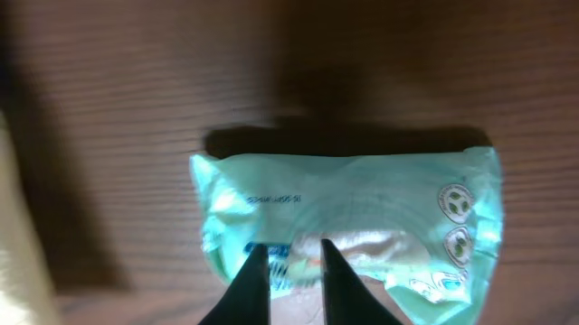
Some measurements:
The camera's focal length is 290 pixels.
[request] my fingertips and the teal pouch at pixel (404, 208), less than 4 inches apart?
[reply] Yes
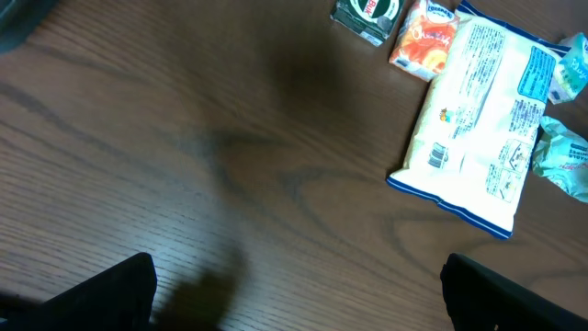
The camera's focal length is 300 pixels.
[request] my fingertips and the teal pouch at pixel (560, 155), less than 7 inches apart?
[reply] No
